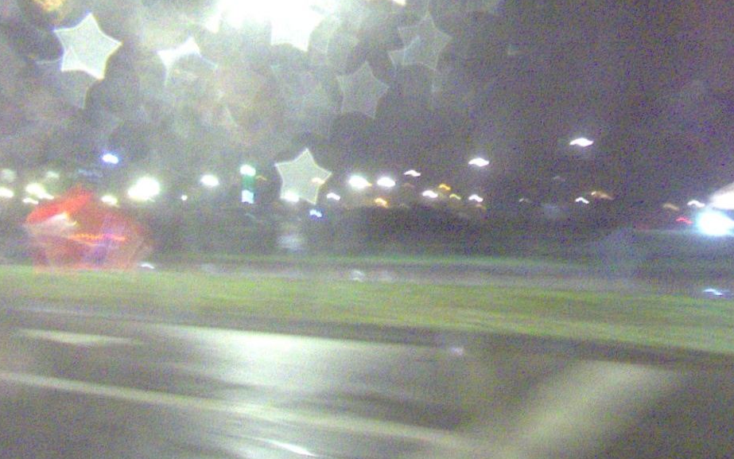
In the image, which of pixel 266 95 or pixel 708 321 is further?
pixel 266 95

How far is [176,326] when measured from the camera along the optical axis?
10053 mm

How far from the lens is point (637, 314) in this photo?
390 inches

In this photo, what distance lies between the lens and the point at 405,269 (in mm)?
24300

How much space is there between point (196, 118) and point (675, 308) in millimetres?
24772

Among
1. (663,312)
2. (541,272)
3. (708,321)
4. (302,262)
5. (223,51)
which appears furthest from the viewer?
(223,51)

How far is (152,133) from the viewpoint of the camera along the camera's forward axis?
32869 mm

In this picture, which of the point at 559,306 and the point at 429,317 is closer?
the point at 429,317

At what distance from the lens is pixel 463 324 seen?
8.78 meters

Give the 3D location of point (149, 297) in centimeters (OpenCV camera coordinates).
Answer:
(-331, 99, 1208)

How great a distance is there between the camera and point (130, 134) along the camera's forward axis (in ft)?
103

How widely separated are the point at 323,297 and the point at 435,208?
5906cm

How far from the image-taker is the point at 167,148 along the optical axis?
32912 millimetres

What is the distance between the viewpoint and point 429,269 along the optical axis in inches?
946

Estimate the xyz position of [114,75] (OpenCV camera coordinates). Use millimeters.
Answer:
(-9515, -5655, 29461)

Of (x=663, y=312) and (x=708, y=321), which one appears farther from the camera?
(x=663, y=312)

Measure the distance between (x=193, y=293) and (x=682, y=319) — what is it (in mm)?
7645

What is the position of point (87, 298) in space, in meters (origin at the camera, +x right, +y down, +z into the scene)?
(-4.23, 1.02, 12.00)

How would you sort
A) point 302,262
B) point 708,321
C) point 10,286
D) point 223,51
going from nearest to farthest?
1. point 708,321
2. point 10,286
3. point 302,262
4. point 223,51

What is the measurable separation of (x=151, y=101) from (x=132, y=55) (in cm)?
520

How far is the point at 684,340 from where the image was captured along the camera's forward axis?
775 cm

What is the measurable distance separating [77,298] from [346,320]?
4.92 meters

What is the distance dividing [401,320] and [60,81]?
6.65 meters
